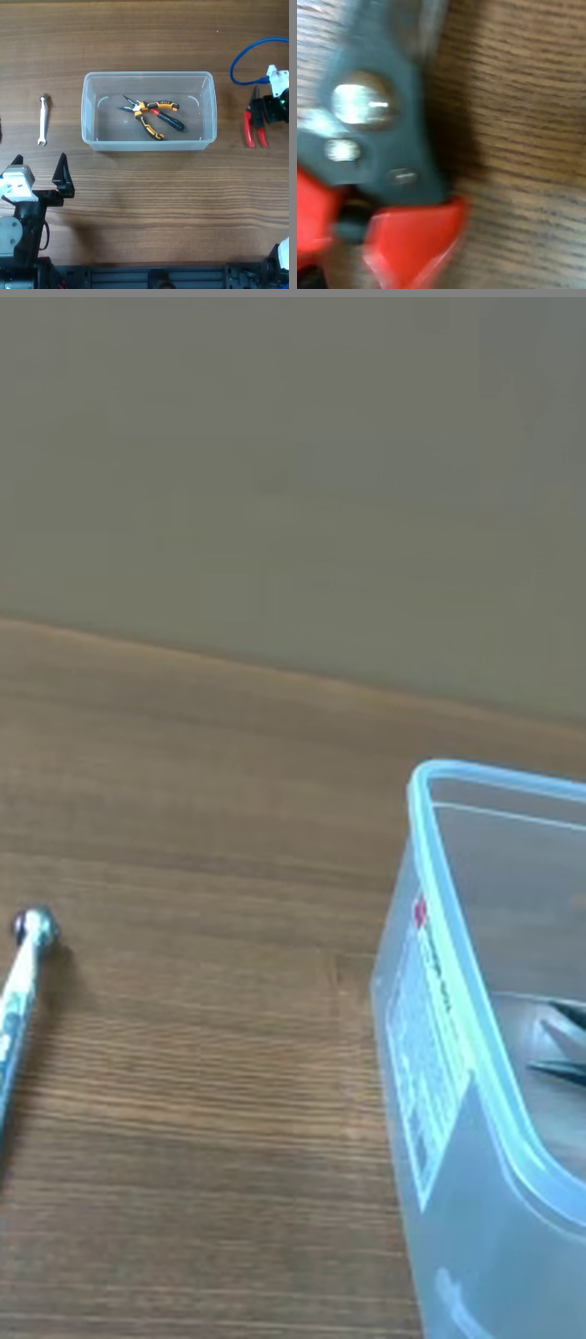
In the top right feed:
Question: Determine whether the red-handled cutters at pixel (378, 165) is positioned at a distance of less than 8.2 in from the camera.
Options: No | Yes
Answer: Yes

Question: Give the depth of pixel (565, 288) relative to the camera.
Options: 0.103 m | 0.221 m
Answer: 0.103 m

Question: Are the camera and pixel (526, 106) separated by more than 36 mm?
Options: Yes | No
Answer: Yes

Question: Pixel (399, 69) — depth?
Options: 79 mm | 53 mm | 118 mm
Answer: 79 mm

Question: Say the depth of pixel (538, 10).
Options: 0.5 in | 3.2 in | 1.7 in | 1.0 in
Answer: 3.2 in

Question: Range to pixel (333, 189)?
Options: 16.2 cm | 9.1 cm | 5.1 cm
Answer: 9.1 cm

